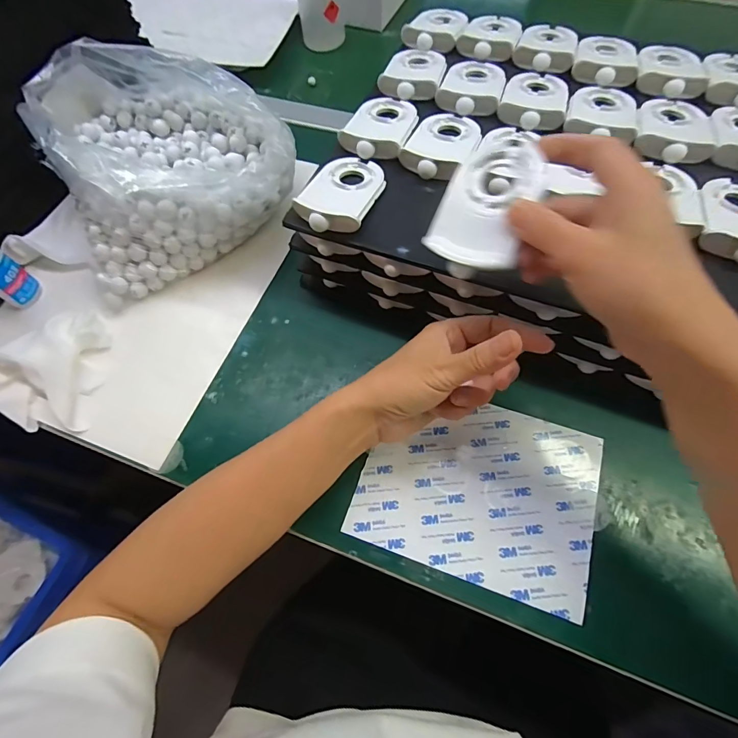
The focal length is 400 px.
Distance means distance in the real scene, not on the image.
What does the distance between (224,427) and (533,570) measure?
0.863 ft

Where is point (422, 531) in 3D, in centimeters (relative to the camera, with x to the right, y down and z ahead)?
(4.0, 12.1, 30.1)

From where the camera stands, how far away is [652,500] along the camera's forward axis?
305mm

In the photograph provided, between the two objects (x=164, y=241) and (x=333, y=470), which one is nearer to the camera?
(x=333, y=470)

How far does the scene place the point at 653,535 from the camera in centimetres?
29.5

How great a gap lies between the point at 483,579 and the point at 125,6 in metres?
0.700

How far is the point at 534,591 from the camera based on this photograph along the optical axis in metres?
0.280

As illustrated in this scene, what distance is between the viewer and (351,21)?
23.57 inches

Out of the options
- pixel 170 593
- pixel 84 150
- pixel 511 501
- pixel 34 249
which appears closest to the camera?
pixel 170 593

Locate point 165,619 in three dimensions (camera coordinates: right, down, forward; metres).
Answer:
(-0.131, 0.161, 0.260)

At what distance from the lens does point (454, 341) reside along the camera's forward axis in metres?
0.285

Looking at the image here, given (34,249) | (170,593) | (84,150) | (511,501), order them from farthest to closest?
(34,249), (84,150), (511,501), (170,593)

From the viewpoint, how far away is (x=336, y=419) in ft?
0.899

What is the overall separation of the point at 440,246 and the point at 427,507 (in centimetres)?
19.0

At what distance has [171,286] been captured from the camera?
1.359 feet

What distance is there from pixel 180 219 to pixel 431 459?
12.12 inches

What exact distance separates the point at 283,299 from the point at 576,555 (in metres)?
0.331

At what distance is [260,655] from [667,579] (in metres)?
0.385

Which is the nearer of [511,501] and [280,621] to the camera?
[511,501]

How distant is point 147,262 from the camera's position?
388 millimetres

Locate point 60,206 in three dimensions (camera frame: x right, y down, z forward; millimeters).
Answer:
(-347, -183, 456)

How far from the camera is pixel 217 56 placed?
576 mm

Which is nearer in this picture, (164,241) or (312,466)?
(312,466)
